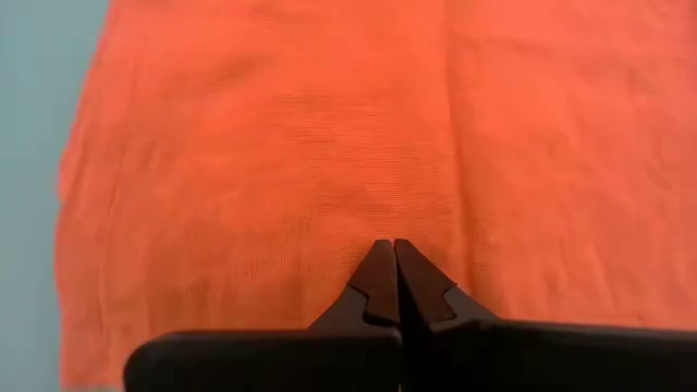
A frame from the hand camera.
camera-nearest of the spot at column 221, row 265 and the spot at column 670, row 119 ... The spot at column 221, row 265.
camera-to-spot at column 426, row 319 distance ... 6.3 cm.
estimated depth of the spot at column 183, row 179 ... 11.1 cm.
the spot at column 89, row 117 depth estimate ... 11.3 cm.
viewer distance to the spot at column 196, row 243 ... 10.7 cm.
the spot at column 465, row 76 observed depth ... 12.8 cm.
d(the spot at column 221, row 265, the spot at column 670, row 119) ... 17.0 cm.
